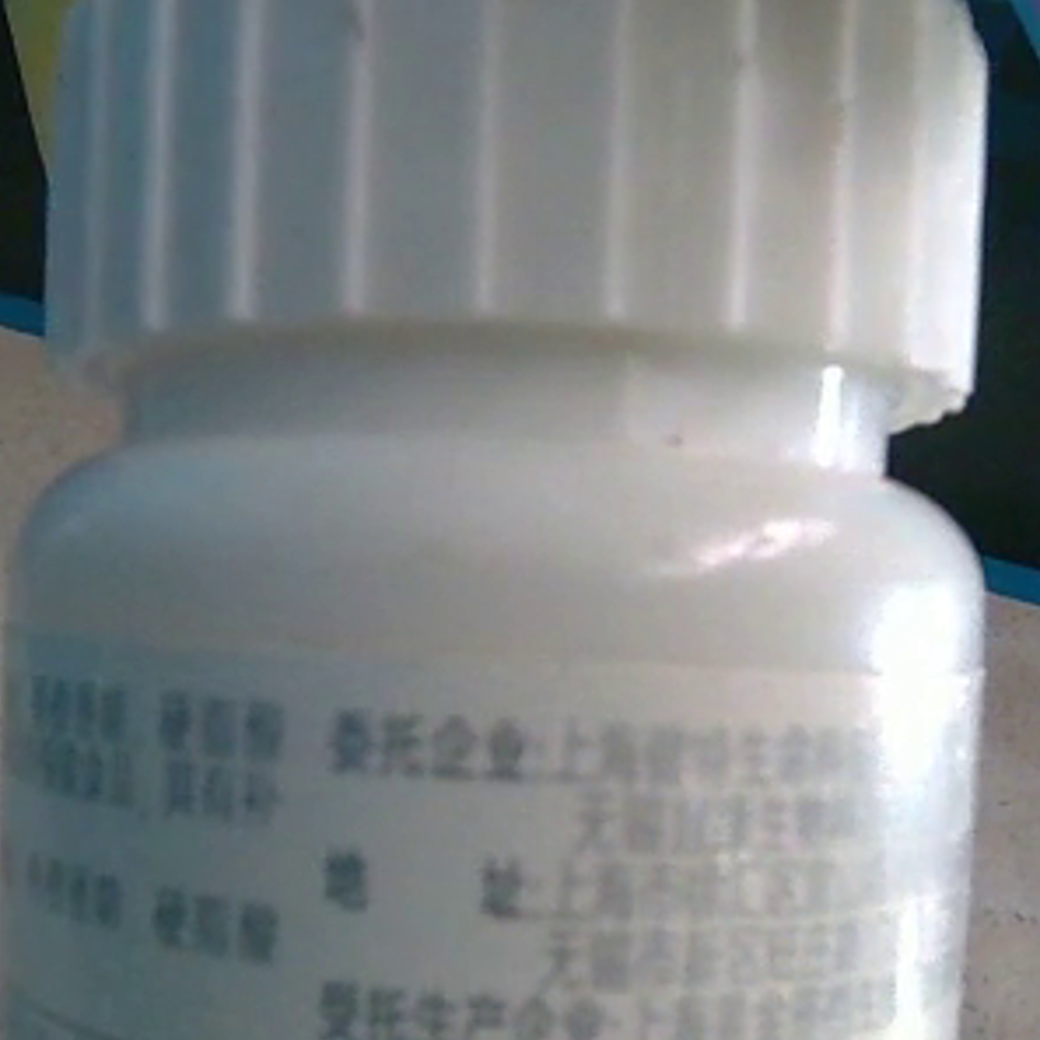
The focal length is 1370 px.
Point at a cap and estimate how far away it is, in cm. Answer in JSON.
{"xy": [590, 96], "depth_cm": 4.5}
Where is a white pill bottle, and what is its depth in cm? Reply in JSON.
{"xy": [498, 649], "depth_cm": 4.4}
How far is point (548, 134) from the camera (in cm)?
4.5
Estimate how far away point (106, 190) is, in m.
0.051
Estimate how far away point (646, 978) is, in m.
0.045
